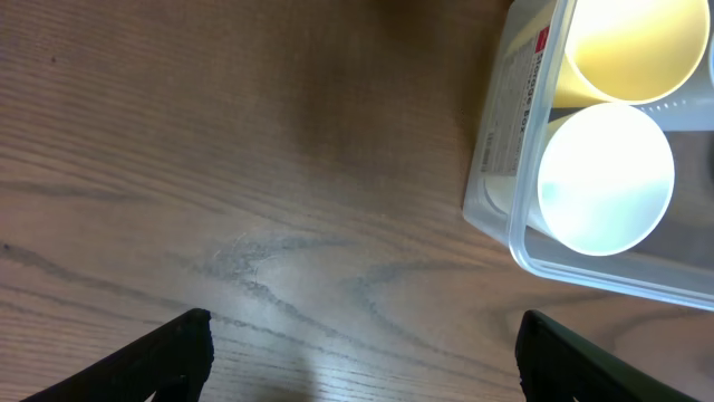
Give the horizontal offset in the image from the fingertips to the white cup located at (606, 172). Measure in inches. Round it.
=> 5 in right
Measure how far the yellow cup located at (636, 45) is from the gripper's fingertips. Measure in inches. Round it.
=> 9 in
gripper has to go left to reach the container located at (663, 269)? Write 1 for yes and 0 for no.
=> 0
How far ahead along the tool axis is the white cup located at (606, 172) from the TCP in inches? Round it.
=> 4 in
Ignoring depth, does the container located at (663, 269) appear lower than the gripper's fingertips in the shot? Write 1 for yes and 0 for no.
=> 0
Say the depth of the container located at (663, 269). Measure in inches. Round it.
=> 12 in
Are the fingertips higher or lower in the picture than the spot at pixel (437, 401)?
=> higher
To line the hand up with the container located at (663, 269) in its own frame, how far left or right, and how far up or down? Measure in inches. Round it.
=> 10 in right; 4 in down
